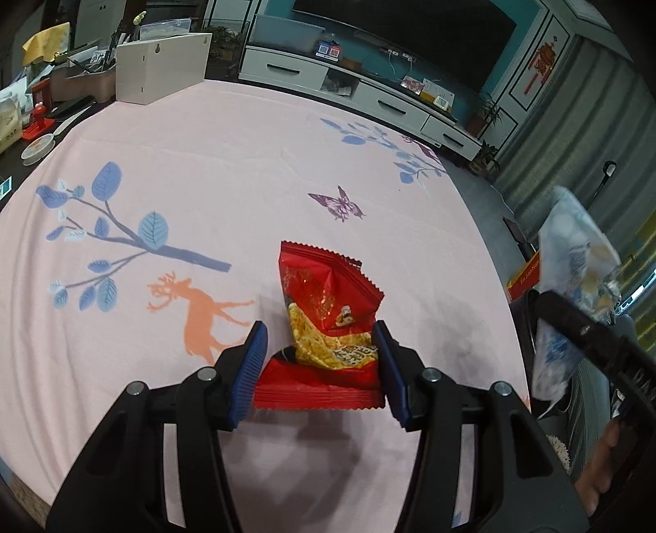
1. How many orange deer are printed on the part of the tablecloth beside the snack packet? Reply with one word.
One
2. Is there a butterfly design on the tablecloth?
Yes, there is a purple butterfly printed on the tablecloth.
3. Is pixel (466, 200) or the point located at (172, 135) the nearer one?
The point located at (172, 135) is in front.
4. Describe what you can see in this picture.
A black gripper with blue pads is around a red and yellow snack packet on a pale pink tablecloth printed with branches, a deer and butterflies, with a white TV cabinet and curtains in the background.
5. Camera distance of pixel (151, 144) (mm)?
Approximately 233 millimeters.
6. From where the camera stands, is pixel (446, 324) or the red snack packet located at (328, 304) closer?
That would be the red snack packet located at (328, 304).
